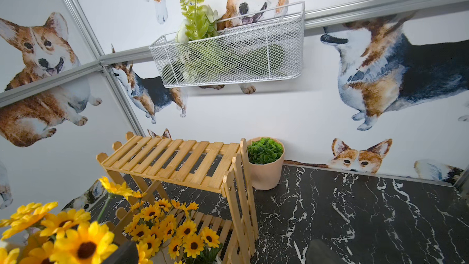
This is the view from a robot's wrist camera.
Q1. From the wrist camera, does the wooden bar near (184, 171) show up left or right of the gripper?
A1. left

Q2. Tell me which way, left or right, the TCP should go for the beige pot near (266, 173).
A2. right

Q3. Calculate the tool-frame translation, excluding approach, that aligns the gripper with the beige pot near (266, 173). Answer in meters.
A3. right: 0.123, down: 0.205

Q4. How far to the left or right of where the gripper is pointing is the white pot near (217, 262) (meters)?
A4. left: 0.013

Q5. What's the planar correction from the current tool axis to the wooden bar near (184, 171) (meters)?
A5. left: 0.066, down: 0.073

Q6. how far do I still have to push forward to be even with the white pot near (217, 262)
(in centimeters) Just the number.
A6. 15.3

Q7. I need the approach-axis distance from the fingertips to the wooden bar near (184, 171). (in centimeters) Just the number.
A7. 18.2

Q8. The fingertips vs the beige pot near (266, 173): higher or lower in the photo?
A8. lower

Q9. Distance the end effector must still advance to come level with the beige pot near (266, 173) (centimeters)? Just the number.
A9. 37.2

